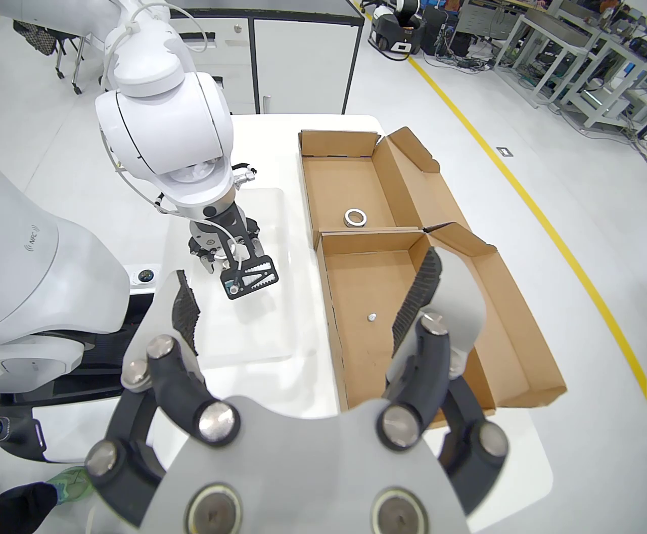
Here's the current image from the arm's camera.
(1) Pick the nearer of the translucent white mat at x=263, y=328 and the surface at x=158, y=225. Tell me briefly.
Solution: The translucent white mat at x=263, y=328 is nearer.
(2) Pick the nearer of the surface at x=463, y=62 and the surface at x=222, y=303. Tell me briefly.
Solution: The surface at x=222, y=303 is nearer.
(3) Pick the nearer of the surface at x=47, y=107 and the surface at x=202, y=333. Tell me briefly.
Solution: The surface at x=202, y=333 is nearer.
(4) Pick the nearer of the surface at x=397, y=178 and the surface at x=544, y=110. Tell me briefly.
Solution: The surface at x=397, y=178 is nearer.
